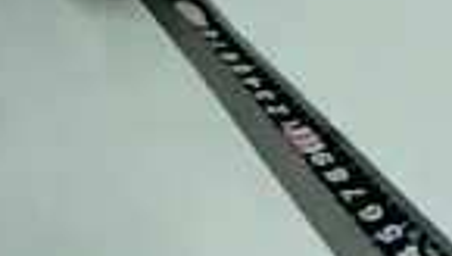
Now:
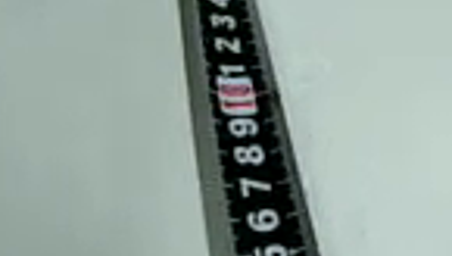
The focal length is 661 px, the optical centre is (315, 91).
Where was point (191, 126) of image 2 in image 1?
[267, 177]
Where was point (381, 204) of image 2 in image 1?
[437, 185]
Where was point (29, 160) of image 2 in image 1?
[139, 244]
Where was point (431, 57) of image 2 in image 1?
[422, 81]
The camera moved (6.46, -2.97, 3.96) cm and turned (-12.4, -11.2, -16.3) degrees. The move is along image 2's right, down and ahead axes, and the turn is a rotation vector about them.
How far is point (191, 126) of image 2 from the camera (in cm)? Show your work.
Same point in image 1: (267, 177)
Lens distortion: small
Without the rotation = (267, 177) rotated by (12.4, 11.2, 16.3) degrees = (394, 36)
Parallax in x = 394 - 191 = 203 px
Pixels from centre = 394 - 315 = 79 px
Depth = (focal length * move right - pixels from centre * move ahead) / parallax = (661 * 6.46 - 79 * 3.96) / 203 = (4270.06 - 312.84) / 203 = 3957.22 / 203 = 19.5 cm
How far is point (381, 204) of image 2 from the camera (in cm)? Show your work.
Same point in image 1: (437, 185)
Lens distortion: small
Without the rotation = (437, 185) rotated by (12.4, 11.2, 16.3) degrees = (561, 95)
Parallax in x = 561 - 381 = 180 px
Pixels from centre = 561 - 315 = 246 px
Depth = (focal length * move right - pixels from centre * move ahead) / parallax = (661 * 6.46 - 246 * 3.96) / 180 = (4270.06 - 974.16) / 180 = 3295.9 / 180 = 18.3 cm
